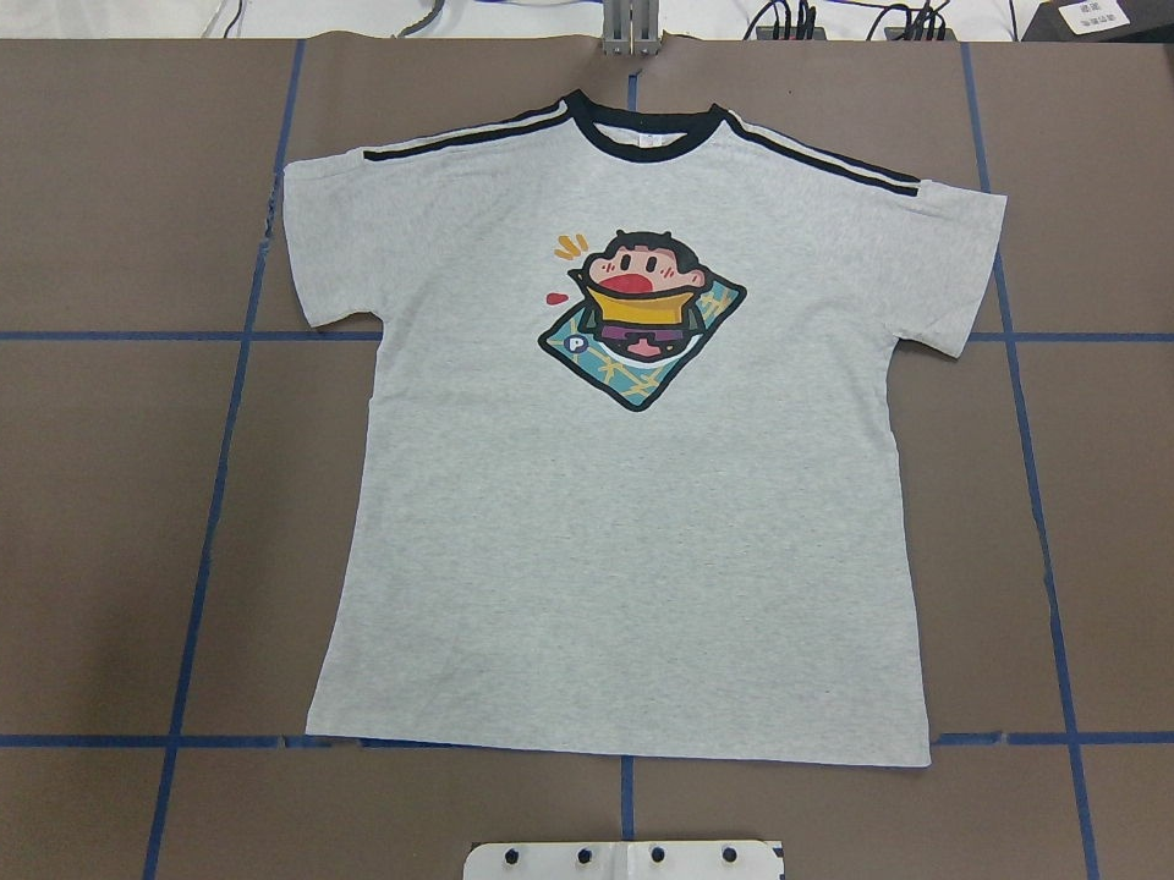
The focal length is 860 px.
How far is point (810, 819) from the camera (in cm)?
73.6
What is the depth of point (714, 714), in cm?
76.1
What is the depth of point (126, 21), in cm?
116.4
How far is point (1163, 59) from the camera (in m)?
1.033
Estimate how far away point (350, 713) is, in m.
0.759
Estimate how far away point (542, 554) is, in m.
0.815
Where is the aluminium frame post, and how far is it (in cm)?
(631, 27), 99.2 cm
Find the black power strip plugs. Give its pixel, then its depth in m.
(926, 23), 1.131 m
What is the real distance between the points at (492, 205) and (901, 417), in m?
0.498
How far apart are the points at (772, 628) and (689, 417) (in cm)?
22.2
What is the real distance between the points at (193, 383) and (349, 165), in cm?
29.4
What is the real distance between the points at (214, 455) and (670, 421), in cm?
45.5
